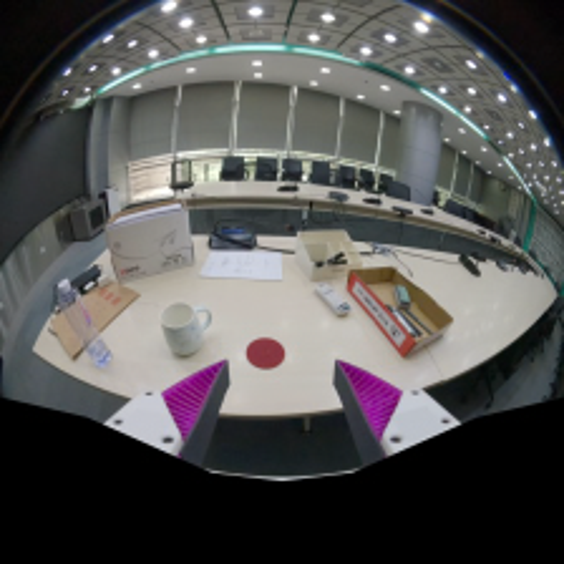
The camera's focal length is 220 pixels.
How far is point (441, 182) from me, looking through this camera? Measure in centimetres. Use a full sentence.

From the viewpoint of this photo, point (441, 182) is 540.3 centimetres away.

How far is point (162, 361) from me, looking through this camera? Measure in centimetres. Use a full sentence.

From the viewpoint of this photo, point (162, 361) is 43.3 centimetres away.

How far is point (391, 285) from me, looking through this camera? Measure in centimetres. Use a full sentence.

From the viewpoint of this photo, point (391, 285) is 79.1 centimetres away.

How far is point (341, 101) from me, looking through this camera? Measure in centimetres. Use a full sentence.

From the viewpoint of this photo, point (341, 101) is 410.1 centimetres away.

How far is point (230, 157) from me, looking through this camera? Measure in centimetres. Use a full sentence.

From the viewpoint of this photo, point (230, 157) is 412.7 centimetres away.

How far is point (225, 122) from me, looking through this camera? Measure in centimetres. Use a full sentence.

From the viewpoint of this photo, point (225, 122) is 392.2 centimetres away.

